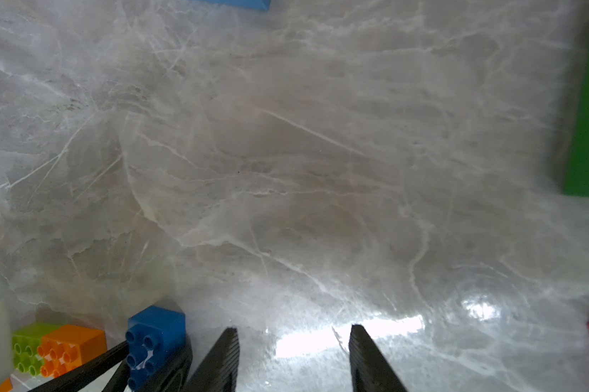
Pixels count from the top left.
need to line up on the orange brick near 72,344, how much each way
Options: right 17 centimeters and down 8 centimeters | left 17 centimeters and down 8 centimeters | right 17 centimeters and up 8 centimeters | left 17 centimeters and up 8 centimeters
left 17 centimeters and down 8 centimeters
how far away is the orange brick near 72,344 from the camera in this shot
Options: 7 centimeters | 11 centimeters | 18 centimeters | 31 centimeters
18 centimeters
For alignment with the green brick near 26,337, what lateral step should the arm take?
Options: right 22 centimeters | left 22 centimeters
left 22 centimeters
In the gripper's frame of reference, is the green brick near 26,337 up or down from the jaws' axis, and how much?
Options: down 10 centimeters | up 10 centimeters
down 10 centimeters
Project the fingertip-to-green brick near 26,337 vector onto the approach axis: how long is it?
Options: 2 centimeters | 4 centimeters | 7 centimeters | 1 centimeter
7 centimeters
